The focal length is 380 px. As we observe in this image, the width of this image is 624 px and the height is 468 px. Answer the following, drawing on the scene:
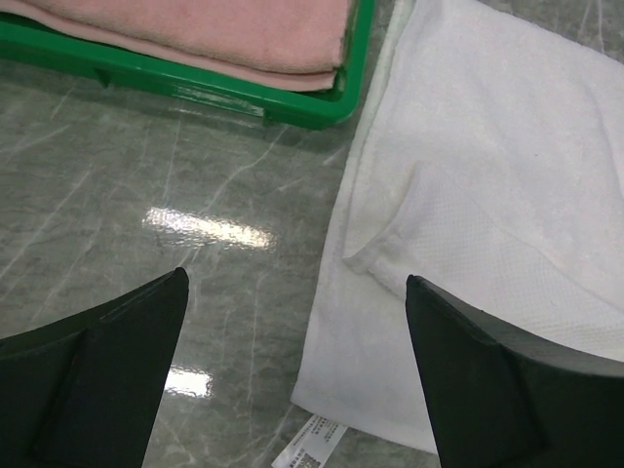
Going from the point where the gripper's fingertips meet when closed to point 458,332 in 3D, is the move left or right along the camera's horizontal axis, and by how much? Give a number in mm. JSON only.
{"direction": "right", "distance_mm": 43}

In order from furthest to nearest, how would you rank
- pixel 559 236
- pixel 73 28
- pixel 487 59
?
1. pixel 487 59
2. pixel 559 236
3. pixel 73 28

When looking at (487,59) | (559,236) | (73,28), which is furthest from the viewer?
(487,59)

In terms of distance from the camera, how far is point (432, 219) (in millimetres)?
310

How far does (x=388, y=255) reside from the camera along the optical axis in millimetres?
302

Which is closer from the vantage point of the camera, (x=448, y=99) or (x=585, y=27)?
(x=448, y=99)

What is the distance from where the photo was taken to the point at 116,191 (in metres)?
0.295

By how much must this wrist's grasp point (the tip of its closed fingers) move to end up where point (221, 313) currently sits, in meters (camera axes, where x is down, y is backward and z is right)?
(0.042, -0.147, -0.063)

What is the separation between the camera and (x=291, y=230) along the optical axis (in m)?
0.311

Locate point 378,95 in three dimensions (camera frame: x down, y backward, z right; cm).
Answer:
(-12.4, -33.5, 6.0)

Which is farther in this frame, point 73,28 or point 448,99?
point 448,99

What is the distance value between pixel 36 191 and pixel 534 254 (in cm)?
41.0

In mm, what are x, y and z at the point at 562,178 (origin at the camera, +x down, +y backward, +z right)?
(-53, -349, 232)

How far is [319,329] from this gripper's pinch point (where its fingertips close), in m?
0.165

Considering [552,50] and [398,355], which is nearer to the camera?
[398,355]

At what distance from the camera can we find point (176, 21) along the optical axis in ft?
0.952

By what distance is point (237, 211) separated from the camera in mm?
306

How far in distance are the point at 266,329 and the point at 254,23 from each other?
23.9 centimetres

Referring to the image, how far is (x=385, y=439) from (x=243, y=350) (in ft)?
0.439

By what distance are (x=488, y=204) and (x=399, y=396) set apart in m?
0.180

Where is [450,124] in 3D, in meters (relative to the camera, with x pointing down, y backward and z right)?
(-0.101, -0.340, 0.126)

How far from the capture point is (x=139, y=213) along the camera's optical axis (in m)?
0.296

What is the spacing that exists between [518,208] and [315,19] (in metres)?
0.232

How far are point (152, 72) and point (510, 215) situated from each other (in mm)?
302

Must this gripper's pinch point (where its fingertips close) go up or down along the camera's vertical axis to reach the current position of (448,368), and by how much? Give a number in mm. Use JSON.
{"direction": "down", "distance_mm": 18}

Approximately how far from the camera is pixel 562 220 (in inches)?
13.26

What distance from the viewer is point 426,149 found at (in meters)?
0.331
